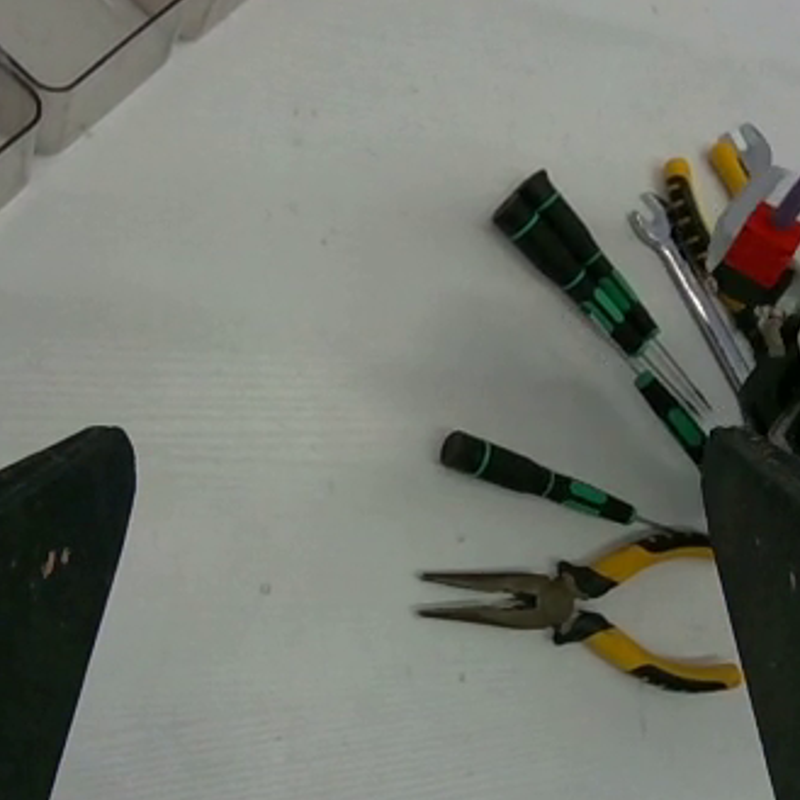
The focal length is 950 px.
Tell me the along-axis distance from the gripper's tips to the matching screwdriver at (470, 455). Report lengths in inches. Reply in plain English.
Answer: About 5.1 inches.
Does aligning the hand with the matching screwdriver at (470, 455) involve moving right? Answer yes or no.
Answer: Yes
